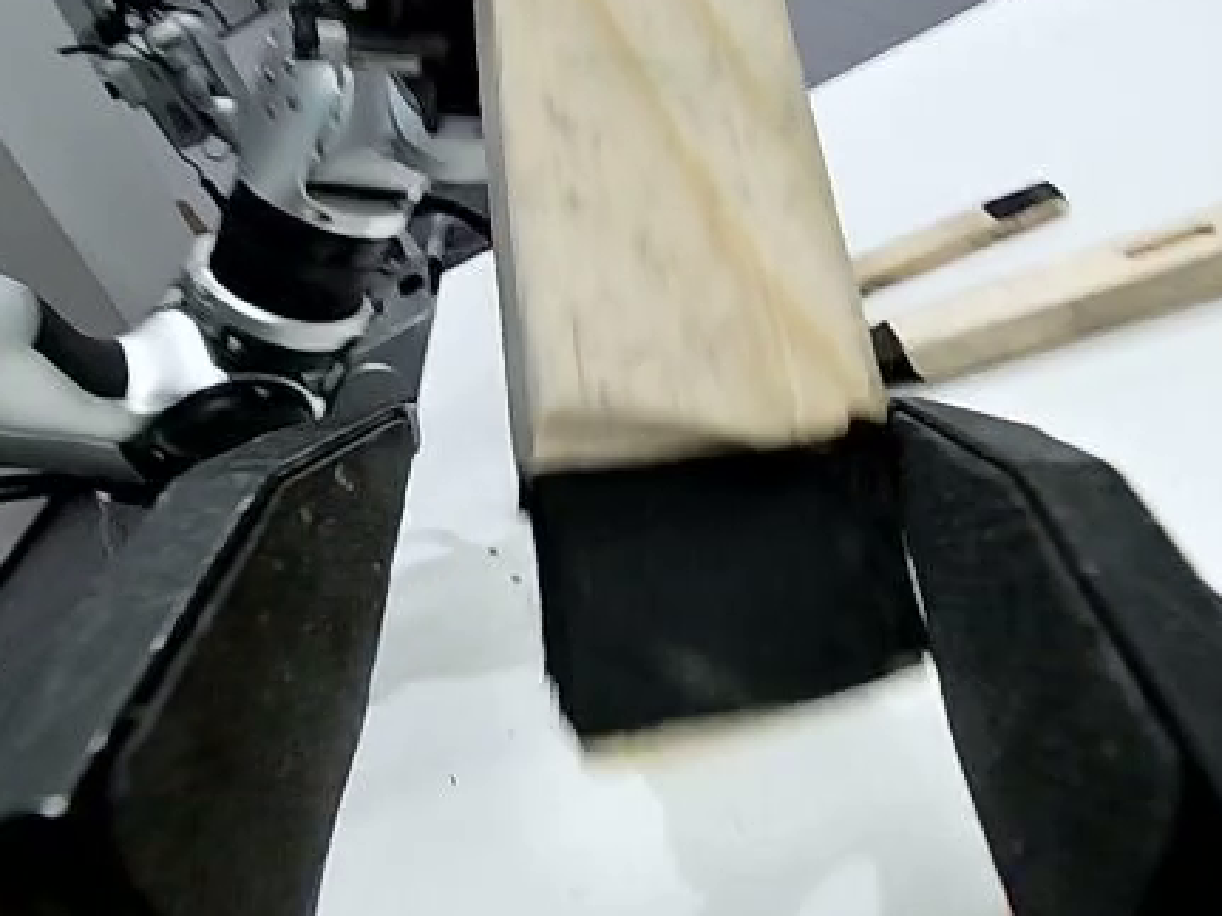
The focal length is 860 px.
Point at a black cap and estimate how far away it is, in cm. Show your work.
Pixel: (718, 577)
Opposite edges: (705, 457), (745, 712)
Size in the image = √((745 - 705)² + (712 - 457)²) = 258 px
Real size ≈ 2.8 cm
Depth = focal length · real size / size in the image = 860 · 2.8 / 258 = 9.3 cm
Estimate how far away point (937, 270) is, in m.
0.42
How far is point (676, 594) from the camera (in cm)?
9.7
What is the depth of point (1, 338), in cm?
31.2
